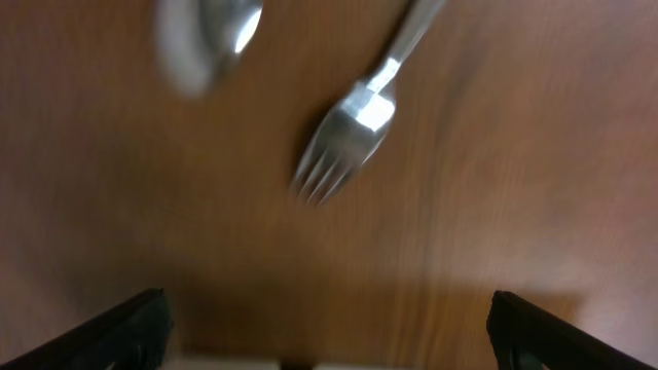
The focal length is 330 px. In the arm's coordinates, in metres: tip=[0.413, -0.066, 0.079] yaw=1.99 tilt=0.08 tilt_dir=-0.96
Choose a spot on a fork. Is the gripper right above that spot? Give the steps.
Fork: pixel (353, 130)
Spot straight below the gripper: (340, 179)
Error right in the picture: about 0.006 m
Error up in the picture: about 0.027 m
Picture right, in the arm's axes = (cos(yaw), sin(yaw)) = (cos(1.99), sin(1.99)) = (-0.407, 0.913)
Picture up, in the arm's axes = (-sin(yaw), cos(yaw)) = (-0.913, -0.407)
Move = error right * picture right + error up * picture up = 0.006 * (-0.407, 0.913) + 0.027 * (-0.913, -0.407) = (-0.027, -0.006) m
New position = tip + move = (0.413, -0.066) + (-0.027, -0.006) = (0.386, -0.072) m
Length of the move = sqrt((-0.027)^2 + (-0.006)^2) = 0.028 m
Lined up (within 0.02 m)? 0.028 >= 0.02, so no
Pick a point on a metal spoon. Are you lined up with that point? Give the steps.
Metal spoon: pixel (204, 27)
Spot straight below the gripper: (340, 179)
Error right in the picture: about -0.061 m
Error up in the picture: about 0.072 m
Picture right, in the arm's axes = (cos(yaw), sin(yaw)) = (cos(1.99), sin(1.99)) = (-0.407, 0.913)
Picture up, in the arm's axes = (-sin(yaw), cos(yaw)) = (-0.913, -0.407)
Move = error right * picture right + error up * picture up = -0.061 * (-0.407, 0.913) + 0.072 * (-0.913, -0.407) = (-0.041, -0.085) m
New position = tip + move = (0.413, -0.066) + (-0.041, -0.085) = (0.372, -0.151) m
Length of the move = sqrt((-0.041)^2 + (-0.085)^2) = 0.094 m
Lined up (within 0.02 m)? 0.094 >= 0.02, so no
